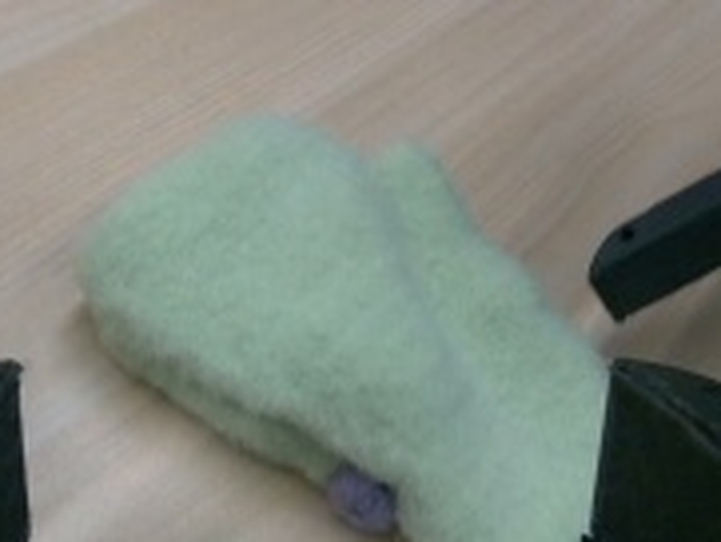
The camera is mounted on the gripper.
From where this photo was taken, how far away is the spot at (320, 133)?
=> About 0.188 meters
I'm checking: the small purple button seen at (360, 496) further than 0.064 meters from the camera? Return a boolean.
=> True
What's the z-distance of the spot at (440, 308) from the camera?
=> About 0.174 meters
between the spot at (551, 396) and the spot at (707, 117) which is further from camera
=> The spot at (707, 117)
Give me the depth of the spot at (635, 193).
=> About 0.252 meters
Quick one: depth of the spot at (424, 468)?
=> About 0.150 meters
